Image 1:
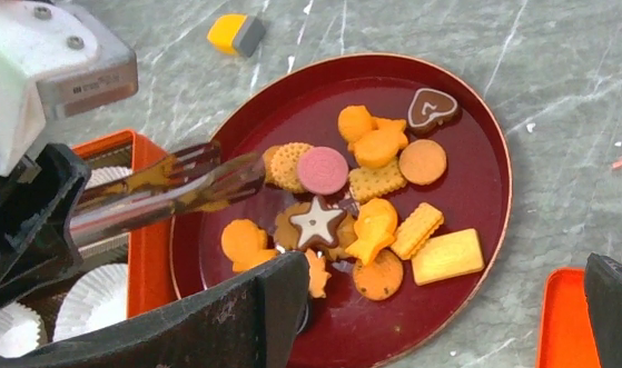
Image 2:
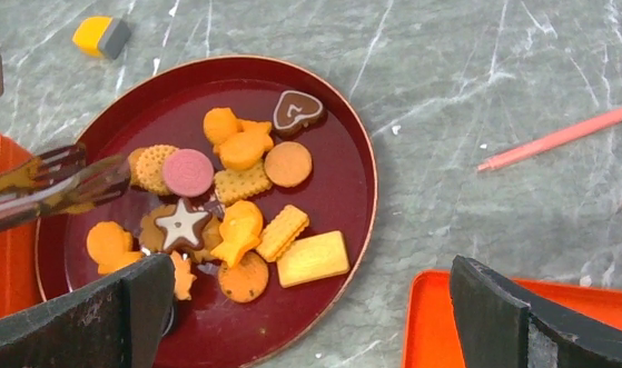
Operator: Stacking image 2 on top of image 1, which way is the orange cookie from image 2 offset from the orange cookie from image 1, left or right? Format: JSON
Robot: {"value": "left"}
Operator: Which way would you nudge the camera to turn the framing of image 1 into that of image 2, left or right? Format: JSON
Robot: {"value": "right"}
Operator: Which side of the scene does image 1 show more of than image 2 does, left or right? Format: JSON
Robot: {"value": "left"}
